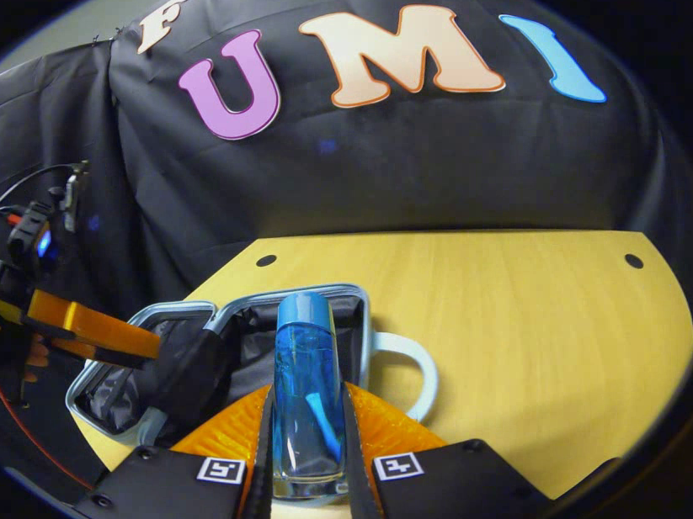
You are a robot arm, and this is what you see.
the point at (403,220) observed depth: 611 millimeters.
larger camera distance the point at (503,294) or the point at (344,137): The point at (344,137).
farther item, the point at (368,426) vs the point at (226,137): The point at (226,137).
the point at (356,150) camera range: 534 millimeters.
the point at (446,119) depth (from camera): 442 millimeters.
